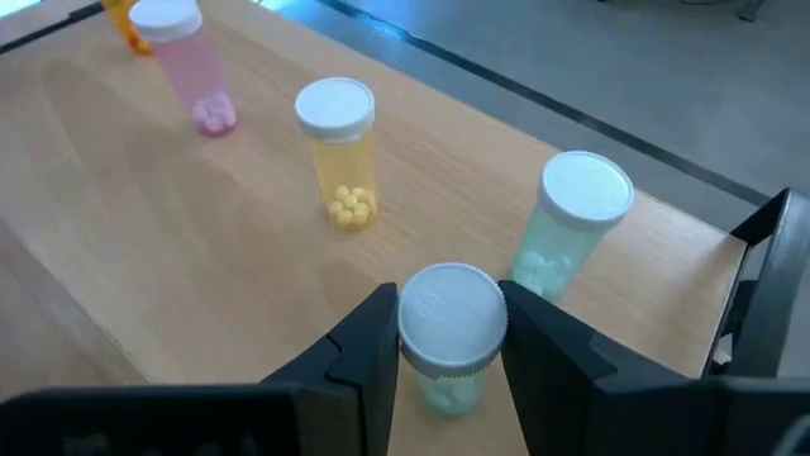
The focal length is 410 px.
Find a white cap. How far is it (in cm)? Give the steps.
Location: (451, 318)
Opposite edges: (447, 264), (457, 375)
Span in the image = √((457 − 447)² + (375 − 264)²) = 111 px
Actual span ≈ 2.6 cm
Distance from the camera = focal length × actual span / span in the image = 410 × 2.6 / 111 = 9.6 cm
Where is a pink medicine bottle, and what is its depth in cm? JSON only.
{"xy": [167, 20], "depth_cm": 16.5}
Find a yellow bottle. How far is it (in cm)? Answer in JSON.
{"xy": [336, 100], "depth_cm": 13.6}
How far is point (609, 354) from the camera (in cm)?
6.8
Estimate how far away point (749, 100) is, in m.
1.78
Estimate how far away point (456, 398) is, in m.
0.13
